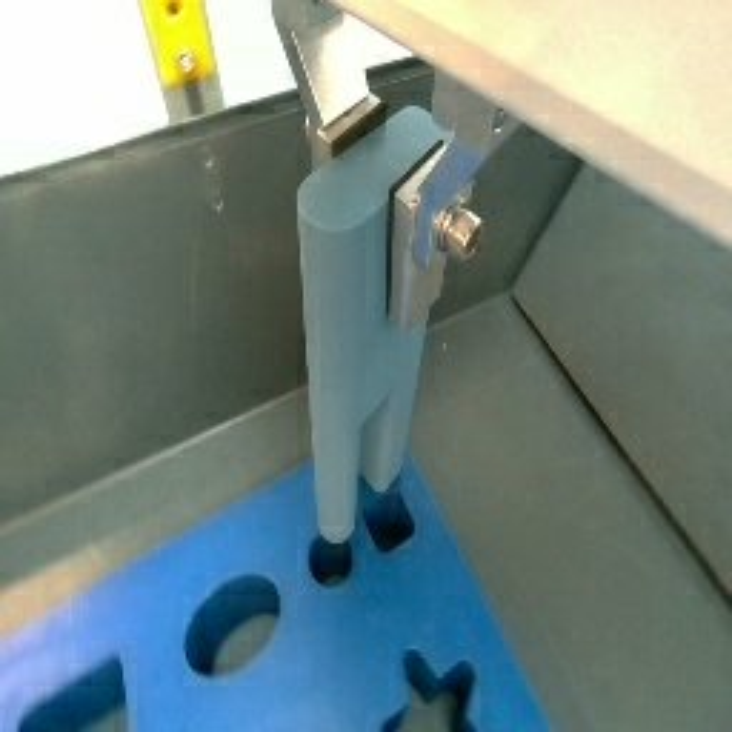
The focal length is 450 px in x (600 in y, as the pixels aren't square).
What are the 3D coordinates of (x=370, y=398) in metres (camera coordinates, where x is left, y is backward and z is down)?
(-0.005, -0.171, 0.009)

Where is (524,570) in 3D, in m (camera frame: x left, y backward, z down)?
(-0.102, -0.272, 0.094)

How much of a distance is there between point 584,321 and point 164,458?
12.38 inches

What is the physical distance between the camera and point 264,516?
0.774 ft

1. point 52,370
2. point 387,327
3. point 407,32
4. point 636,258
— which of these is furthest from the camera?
point 636,258

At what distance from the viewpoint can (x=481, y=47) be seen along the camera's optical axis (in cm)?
7.2

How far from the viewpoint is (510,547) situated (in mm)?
279

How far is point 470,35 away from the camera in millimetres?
73

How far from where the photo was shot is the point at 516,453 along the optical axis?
1.022 ft

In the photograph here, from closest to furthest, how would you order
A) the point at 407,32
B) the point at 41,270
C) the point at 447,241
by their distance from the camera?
the point at 407,32 → the point at 447,241 → the point at 41,270

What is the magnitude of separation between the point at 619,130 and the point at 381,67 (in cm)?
23.2

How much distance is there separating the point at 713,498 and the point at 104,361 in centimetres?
37.5

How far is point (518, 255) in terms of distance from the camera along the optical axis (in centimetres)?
37.2

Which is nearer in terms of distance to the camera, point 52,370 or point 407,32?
point 407,32

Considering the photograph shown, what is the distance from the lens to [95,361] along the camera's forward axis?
10.62 inches

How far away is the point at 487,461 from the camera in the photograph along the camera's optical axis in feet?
1.01

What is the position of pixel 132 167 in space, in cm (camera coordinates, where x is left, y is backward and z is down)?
(12.1, -23.9, -8.1)

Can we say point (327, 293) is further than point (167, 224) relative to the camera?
No

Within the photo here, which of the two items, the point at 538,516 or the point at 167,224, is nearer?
the point at 167,224

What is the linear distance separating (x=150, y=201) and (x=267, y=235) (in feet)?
0.23

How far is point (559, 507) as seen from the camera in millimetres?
292

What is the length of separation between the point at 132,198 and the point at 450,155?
20.3cm

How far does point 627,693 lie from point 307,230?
0.843ft
